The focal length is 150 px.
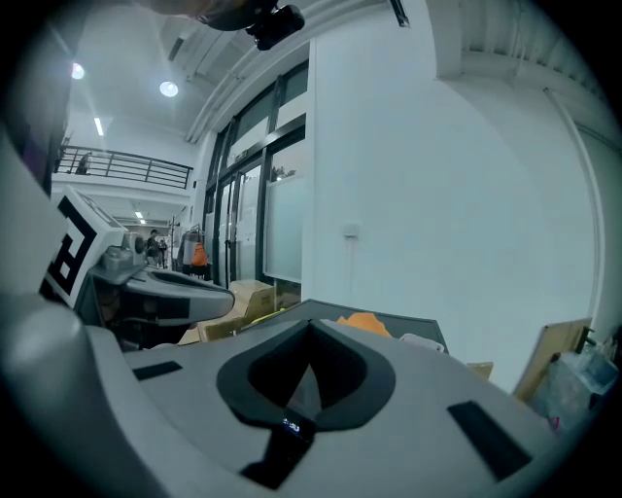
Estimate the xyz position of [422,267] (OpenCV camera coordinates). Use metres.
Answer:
(0.618, 0.107, 0.684)

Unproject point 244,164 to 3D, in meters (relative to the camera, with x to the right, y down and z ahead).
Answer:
(-1.130, -1.467, 2.268)

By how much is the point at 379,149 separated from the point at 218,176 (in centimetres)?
334.3

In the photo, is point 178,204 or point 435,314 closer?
point 435,314

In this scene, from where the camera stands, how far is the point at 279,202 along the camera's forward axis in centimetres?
179.7

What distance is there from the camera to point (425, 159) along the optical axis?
2.143 ft

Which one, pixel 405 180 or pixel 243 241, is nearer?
pixel 405 180

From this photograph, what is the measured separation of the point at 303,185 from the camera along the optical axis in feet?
5.158

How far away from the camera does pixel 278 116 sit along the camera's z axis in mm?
1866

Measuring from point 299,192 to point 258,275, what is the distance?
1.218 m

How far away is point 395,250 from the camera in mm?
773

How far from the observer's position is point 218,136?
3306 mm

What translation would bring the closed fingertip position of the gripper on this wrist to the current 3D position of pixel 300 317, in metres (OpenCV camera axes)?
(-0.025, 0.221, 0.444)

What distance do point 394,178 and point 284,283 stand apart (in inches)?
61.45

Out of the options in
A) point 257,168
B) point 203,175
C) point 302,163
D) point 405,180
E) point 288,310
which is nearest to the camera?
point 288,310

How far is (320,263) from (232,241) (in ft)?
6.331

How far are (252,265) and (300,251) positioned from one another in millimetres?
930

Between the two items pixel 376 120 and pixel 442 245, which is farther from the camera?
pixel 376 120

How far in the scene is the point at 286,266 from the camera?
67.07 inches

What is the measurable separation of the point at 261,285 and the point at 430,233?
61.11 inches

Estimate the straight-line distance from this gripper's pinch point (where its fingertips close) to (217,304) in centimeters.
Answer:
7.6

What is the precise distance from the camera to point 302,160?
160.6cm

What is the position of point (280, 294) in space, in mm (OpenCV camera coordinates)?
(-358, 579, 1791)

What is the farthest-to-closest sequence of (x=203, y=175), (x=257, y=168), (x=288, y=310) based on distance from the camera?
(x=203, y=175)
(x=257, y=168)
(x=288, y=310)

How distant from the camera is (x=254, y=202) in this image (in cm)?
209.8

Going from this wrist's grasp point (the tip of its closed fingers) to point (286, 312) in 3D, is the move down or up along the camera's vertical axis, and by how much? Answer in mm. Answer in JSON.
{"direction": "down", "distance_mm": 221}

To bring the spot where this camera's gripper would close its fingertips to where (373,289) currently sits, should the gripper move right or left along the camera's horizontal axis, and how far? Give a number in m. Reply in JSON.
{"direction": "right", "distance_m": 0.401}
